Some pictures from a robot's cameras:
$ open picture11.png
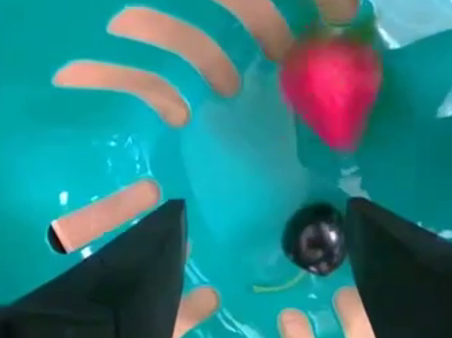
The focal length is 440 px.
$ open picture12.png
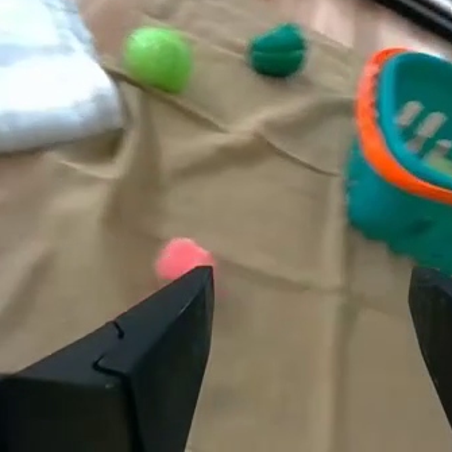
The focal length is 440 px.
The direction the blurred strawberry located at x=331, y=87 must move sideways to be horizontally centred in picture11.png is left.
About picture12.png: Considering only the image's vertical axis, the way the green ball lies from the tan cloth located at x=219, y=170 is up.
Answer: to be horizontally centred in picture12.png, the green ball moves right.
